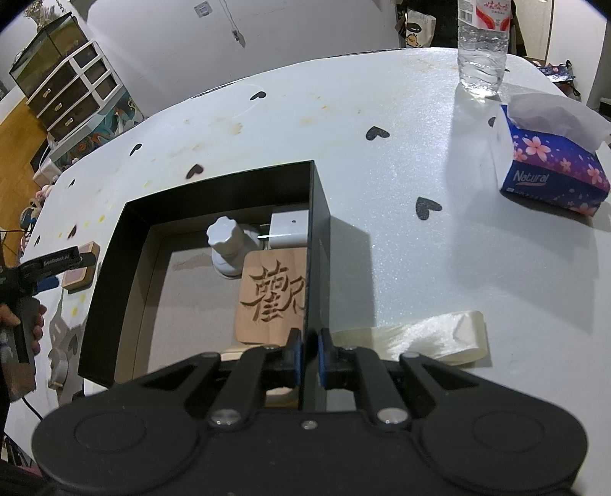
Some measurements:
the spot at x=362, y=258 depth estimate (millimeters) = 228
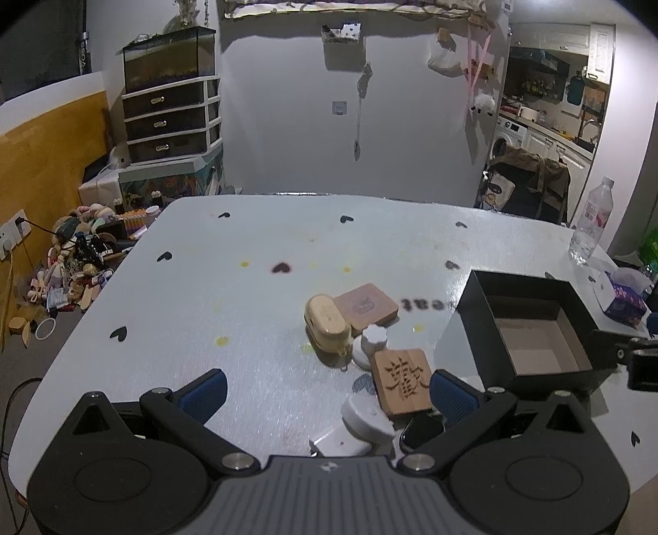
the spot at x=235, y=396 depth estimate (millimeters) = 310
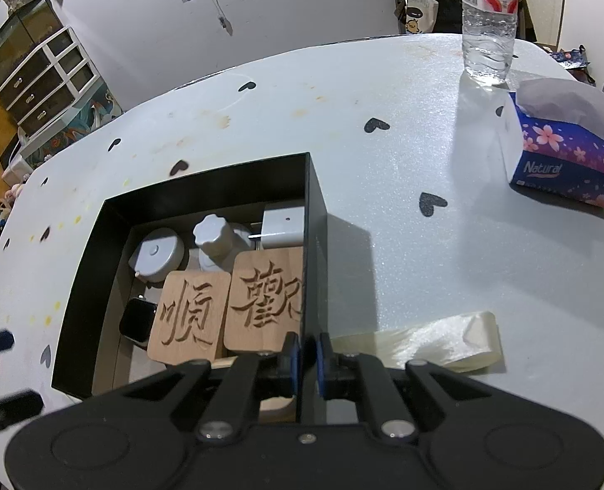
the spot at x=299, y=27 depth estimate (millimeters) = 874
